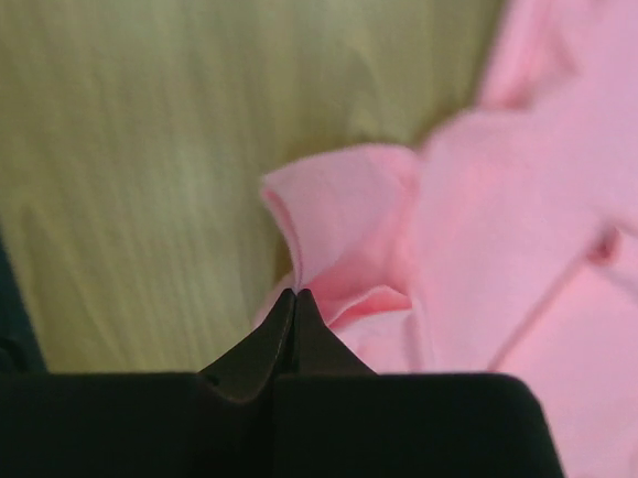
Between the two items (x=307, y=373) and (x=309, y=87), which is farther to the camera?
(x=309, y=87)

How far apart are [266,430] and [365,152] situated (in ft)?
0.586

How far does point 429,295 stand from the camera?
24.0 cm

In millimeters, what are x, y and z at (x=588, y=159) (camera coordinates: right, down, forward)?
(139, -41, 224)

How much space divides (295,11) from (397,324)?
163mm

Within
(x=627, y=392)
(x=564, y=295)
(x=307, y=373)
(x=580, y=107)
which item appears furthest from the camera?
(x=627, y=392)

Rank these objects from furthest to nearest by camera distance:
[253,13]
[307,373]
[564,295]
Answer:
[564,295] → [253,13] → [307,373]

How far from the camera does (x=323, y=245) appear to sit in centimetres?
21.3

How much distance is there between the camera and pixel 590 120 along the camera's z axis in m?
0.218

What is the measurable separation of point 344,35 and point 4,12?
5.83 inches

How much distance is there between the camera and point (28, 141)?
0.667 ft

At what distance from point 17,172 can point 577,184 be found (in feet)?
0.927

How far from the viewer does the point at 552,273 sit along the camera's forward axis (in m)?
0.244

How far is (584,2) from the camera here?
0.662 ft

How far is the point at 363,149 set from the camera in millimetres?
212

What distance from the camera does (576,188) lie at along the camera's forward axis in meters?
0.228

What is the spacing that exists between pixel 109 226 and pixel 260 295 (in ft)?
0.282

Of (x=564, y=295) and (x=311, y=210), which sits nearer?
(x=311, y=210)

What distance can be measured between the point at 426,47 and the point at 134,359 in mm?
226

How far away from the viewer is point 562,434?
0.903 ft

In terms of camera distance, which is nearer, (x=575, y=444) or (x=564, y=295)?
(x=564, y=295)

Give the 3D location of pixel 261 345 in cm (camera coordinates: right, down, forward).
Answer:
(-1.3, 2.3, 9.6)

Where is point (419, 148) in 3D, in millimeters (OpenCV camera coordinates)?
(50, -45, 219)
